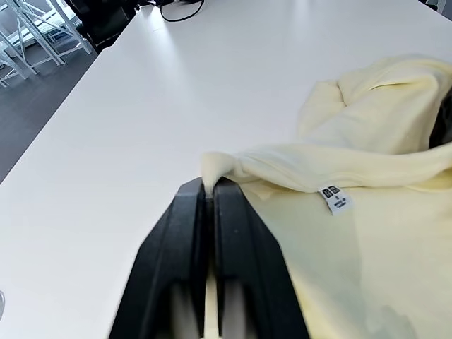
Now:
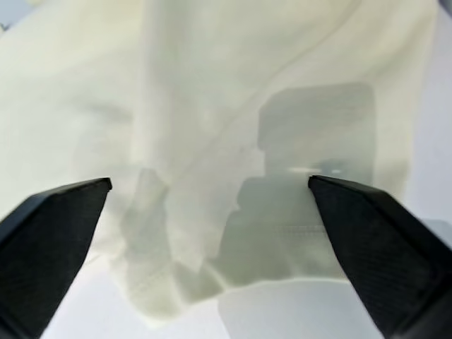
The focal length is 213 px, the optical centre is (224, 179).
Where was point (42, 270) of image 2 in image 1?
on the gripper
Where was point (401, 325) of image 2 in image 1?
on the gripper
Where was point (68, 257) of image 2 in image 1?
on the gripper
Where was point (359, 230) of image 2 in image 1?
on the gripper
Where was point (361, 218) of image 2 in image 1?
on the gripper
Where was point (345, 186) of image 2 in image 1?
on the gripper
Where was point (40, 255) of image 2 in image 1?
on the gripper
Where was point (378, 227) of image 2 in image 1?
on the gripper
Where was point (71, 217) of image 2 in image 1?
on the gripper
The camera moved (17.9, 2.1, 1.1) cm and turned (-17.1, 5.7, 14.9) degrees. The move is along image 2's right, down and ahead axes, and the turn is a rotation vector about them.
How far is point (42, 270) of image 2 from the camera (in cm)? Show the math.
Match in image 1: it moves with the camera, so can't triangulate
Depth by eye ≈ 6.2 cm
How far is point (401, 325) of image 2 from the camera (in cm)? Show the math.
Match in image 1: it moves with the camera, so can't triangulate
Depth by eye ≈ 5.2 cm
